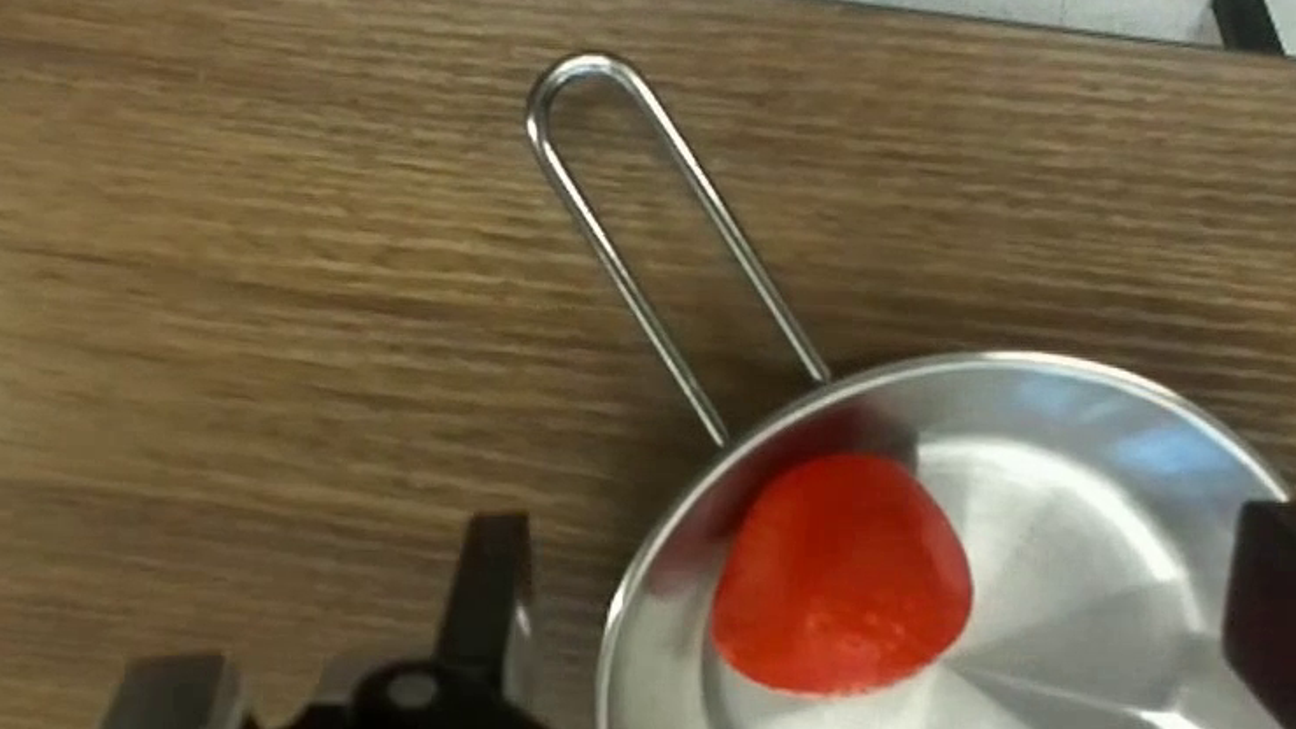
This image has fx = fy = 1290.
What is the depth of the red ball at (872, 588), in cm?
22.0
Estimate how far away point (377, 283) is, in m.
0.24
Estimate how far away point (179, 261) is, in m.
0.24
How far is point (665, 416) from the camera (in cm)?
24.5
